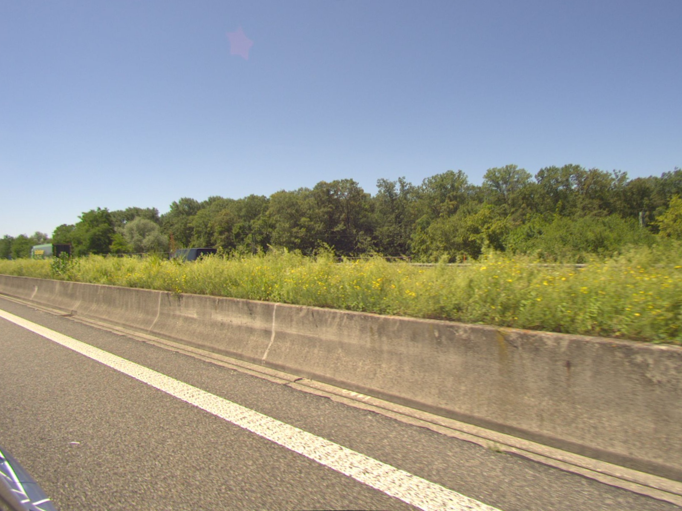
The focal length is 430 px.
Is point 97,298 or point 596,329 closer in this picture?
point 596,329

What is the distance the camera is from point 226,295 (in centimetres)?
728

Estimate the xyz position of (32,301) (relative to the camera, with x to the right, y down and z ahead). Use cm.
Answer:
(-1091, 157, 1512)

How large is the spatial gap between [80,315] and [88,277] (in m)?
1.70

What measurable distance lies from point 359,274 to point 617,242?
22.2 metres

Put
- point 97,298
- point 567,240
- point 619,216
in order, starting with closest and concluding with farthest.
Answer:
point 97,298
point 567,240
point 619,216

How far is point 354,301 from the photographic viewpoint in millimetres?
5425

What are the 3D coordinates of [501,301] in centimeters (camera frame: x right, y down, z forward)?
(166, 47, 439)

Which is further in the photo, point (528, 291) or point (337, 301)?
point (337, 301)

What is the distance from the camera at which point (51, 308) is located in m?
13.3

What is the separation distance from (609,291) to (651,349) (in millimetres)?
857

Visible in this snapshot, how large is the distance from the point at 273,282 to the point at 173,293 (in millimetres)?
2675

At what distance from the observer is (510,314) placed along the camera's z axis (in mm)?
3998

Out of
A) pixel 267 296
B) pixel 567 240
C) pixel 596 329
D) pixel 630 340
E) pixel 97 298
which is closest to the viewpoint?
pixel 630 340

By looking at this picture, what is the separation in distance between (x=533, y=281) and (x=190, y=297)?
5704mm

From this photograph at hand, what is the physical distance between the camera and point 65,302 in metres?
12.7

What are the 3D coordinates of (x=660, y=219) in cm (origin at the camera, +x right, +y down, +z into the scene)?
(2018, -221, 2673)

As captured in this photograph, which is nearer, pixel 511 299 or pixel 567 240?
pixel 511 299

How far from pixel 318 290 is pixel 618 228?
23.0m

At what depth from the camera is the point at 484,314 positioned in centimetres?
436

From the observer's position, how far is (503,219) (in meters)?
32.8

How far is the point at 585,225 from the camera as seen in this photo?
2761 centimetres

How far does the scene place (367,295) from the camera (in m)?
5.33
